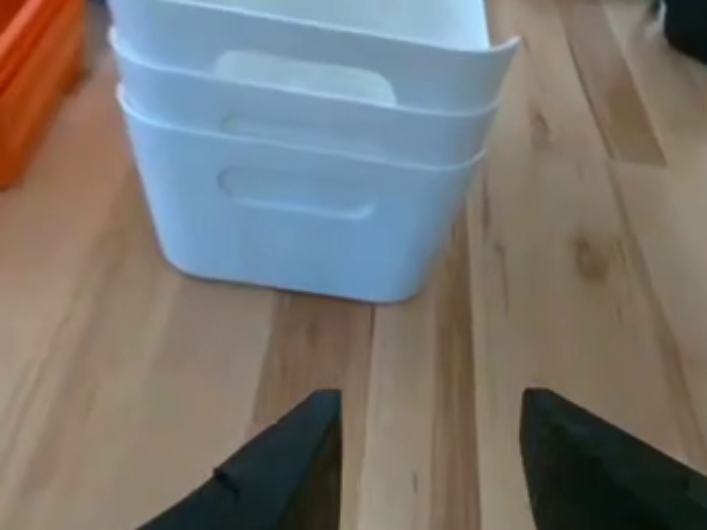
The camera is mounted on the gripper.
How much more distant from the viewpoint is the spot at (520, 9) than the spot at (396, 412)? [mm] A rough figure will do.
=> Approx. 299 mm.
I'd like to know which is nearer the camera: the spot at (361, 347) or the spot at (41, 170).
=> The spot at (361, 347).
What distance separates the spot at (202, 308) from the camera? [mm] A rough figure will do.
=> Approx. 286 mm.
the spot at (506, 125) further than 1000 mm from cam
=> Nope.
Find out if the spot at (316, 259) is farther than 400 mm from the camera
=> Nope.
